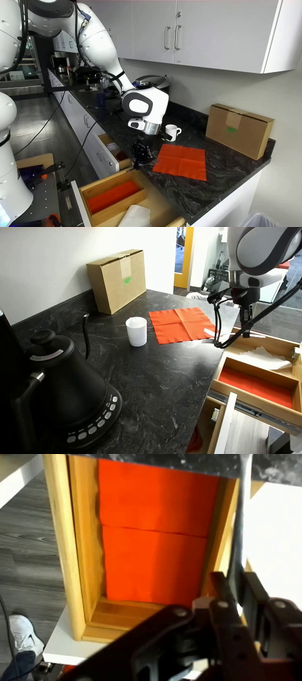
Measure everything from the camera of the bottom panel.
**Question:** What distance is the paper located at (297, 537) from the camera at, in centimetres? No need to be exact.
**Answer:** 35

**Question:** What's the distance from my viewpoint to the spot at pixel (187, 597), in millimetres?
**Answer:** 429

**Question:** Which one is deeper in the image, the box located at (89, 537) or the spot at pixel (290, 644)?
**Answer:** box located at (89, 537)

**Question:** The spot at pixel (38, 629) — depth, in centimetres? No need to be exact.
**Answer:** 174

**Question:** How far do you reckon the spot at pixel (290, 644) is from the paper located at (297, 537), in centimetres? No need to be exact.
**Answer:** 29

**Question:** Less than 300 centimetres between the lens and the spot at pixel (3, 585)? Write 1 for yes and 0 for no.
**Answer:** 1

